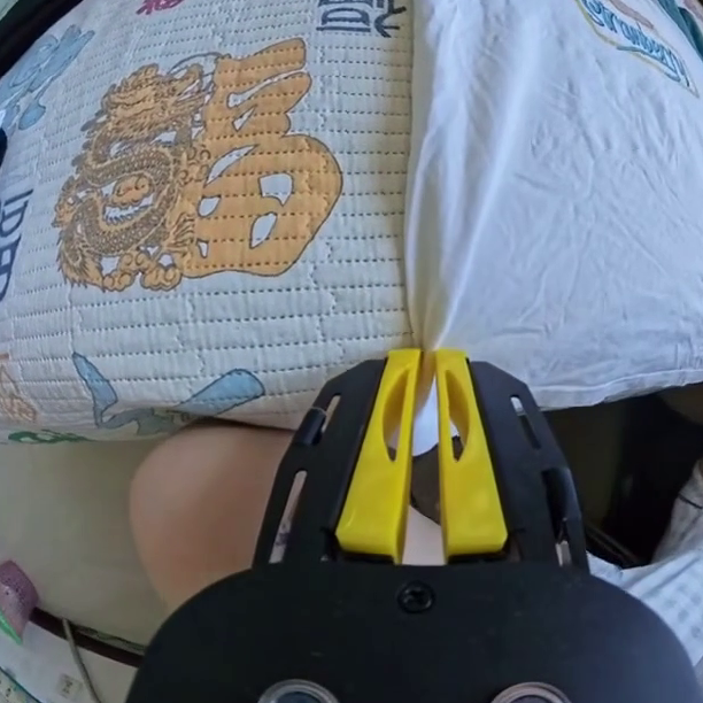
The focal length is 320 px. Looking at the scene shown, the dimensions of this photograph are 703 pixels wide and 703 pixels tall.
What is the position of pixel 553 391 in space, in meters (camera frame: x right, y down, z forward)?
(0.128, 0.027, 0.179)

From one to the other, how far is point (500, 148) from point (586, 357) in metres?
0.146

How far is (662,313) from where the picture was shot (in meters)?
0.169

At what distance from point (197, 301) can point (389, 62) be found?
0.176 metres

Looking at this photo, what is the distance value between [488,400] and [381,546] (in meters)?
0.052

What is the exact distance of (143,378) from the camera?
15.7 centimetres

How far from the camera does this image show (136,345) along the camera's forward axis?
0.156m

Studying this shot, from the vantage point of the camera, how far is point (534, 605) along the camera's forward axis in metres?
0.038

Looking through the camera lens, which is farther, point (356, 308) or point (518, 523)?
point (356, 308)

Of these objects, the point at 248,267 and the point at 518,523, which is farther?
the point at 248,267

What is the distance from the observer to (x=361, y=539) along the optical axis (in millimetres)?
63

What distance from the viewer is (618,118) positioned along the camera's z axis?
0.152 m

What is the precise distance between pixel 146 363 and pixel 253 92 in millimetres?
159

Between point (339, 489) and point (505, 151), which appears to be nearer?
point (339, 489)

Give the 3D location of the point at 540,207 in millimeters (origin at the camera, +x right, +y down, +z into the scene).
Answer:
(109, -88, 158)

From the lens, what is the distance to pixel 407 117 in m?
0.152

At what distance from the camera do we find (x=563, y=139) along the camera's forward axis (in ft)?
0.507

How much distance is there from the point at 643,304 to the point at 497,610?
0.239m

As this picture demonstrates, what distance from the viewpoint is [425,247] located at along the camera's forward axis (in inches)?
6.11

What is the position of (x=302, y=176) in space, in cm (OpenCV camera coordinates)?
(-2.9, -8.9, 15.4)

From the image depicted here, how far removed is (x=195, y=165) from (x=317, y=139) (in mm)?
68
